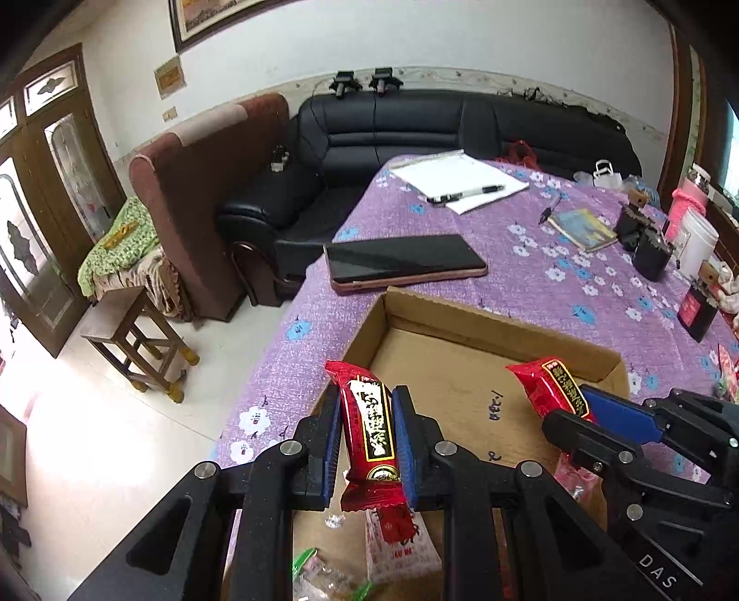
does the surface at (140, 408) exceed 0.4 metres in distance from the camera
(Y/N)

Y

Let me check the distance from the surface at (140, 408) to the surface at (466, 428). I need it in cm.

150.8 centimetres

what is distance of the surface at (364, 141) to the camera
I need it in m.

1.140 metres

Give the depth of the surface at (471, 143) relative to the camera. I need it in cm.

101.5 centimetres

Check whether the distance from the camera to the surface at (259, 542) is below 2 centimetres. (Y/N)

N

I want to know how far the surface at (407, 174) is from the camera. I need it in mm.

423 millimetres

